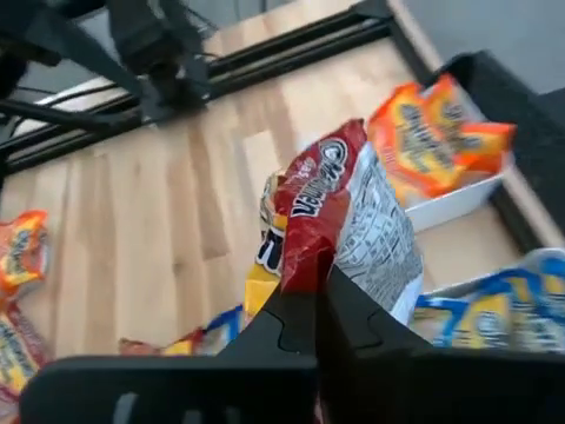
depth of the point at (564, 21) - 163.0 cm.
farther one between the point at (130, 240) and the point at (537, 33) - The point at (537, 33).
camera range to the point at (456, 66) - 52.2 cm.
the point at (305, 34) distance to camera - 65.0 cm.
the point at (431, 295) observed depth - 36.9 cm.
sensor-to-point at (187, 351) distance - 40.6 cm.
